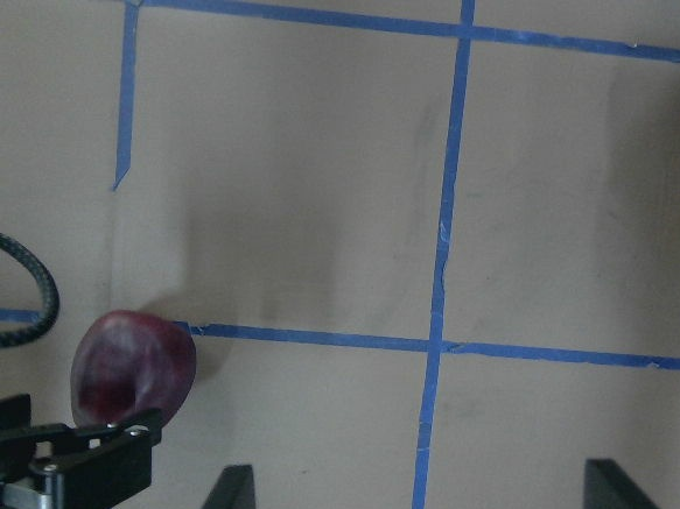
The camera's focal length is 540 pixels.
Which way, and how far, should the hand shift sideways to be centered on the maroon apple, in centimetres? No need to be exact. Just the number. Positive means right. -17
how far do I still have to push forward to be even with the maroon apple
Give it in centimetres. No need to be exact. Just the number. 20
